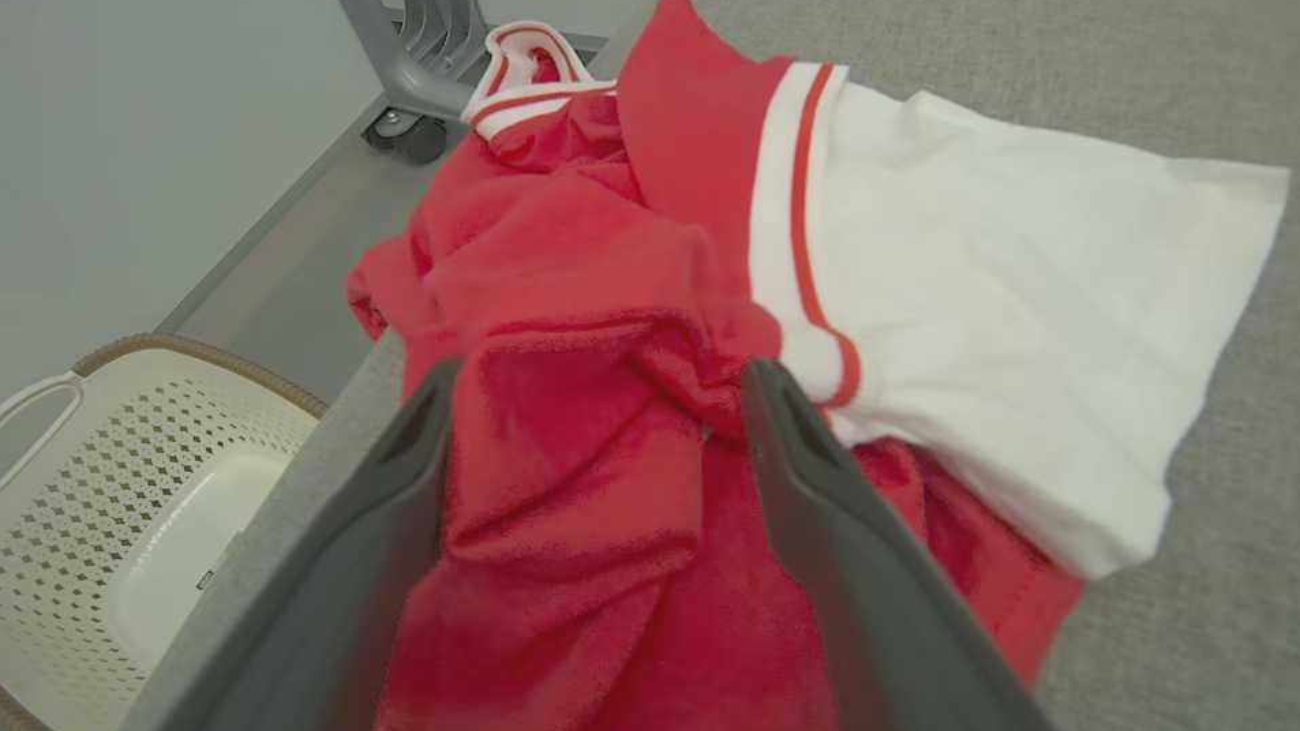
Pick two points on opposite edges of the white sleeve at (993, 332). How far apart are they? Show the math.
True span: about 8.3 cm
Edges: (820, 295), (1209, 378)
Apparent span = sqrt((1209 - 820)^2 + (378 - 295)^2) = 398 px
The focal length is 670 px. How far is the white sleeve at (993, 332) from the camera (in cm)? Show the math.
Depth = focal length * true span / apparent span = 670 * 8.3 / 398 = 14.0 cm
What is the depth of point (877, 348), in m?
0.124
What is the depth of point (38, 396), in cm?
48.4
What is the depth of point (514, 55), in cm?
27.1
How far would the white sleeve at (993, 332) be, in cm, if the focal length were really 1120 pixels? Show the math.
Depth = focal length * true span / apparent span = 1120 * 8.3 / 398 = 23.4 cm
